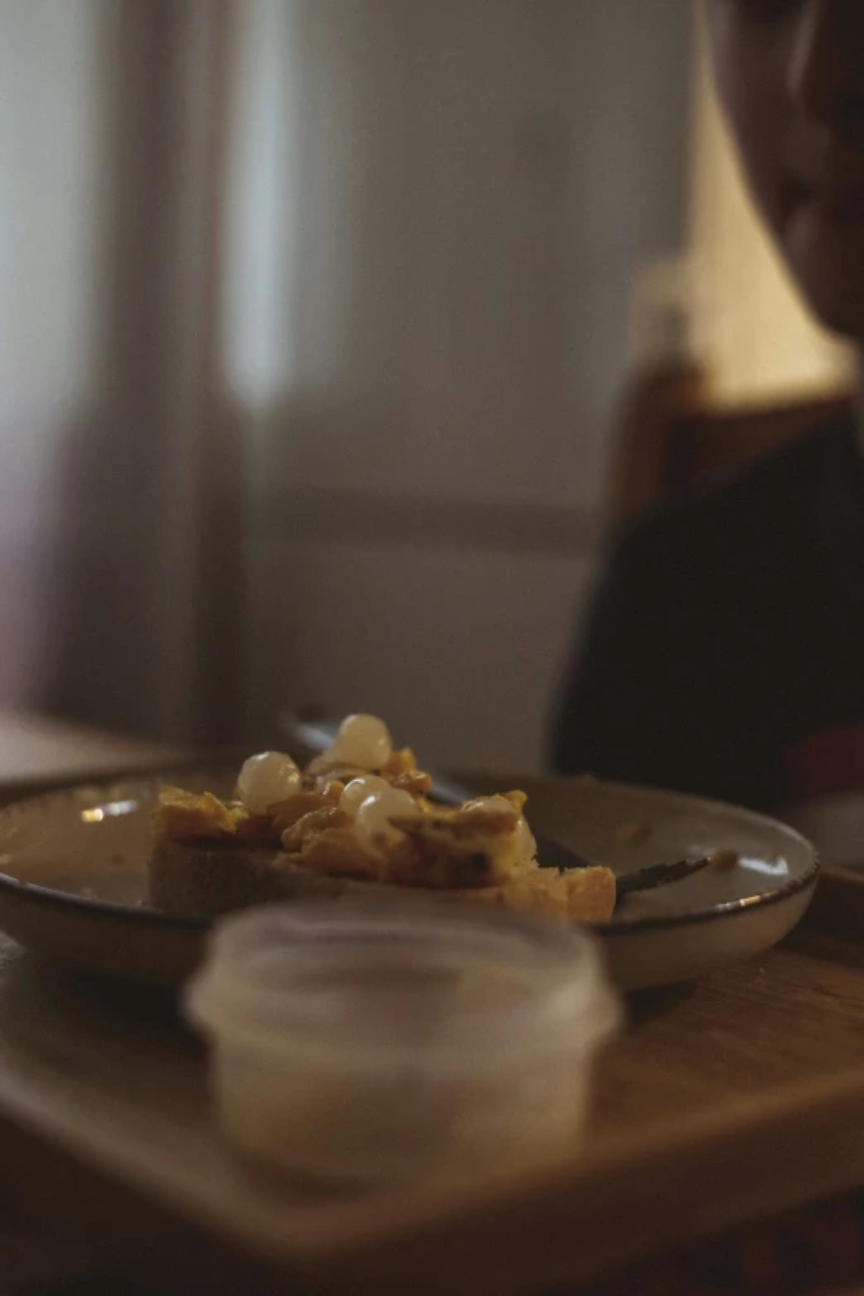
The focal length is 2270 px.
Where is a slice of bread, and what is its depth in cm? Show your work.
Location: (292, 879)
Opposite edges: (149, 876), (613, 896)
Size in pixels = √((613 − 149)² + (896 − 876)²) = 464 px
Actual size ≈ 11.2 cm
Distance from the camera = focal length × actual size ÷ size in pixels = 2270 × 11.2 ÷ 464 = 54.8 cm
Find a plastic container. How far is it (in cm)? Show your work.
Location: (401, 1040)
Opposite edges: (192, 1020), (600, 1043)
Size in pixels = √((600 − 192)² + (1043 − 1020)²) = 409 px
Actual size ≈ 7.7 cm
Distance from the camera = focal length × actual size ÷ size in pixels = 2270 × 7.7 ÷ 409 = 42.7 cm
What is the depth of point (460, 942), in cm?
44.2
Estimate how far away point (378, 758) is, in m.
0.611
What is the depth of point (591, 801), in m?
0.667
